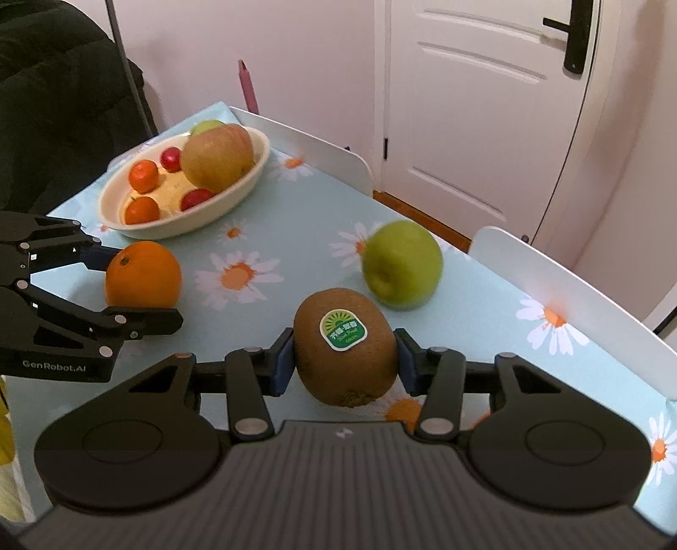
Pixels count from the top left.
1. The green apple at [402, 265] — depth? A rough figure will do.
17 centimetres
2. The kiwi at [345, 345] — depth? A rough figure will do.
12 centimetres
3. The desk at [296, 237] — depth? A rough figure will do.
25 centimetres
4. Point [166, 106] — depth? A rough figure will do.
69 centimetres
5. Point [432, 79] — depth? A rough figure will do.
100 centimetres
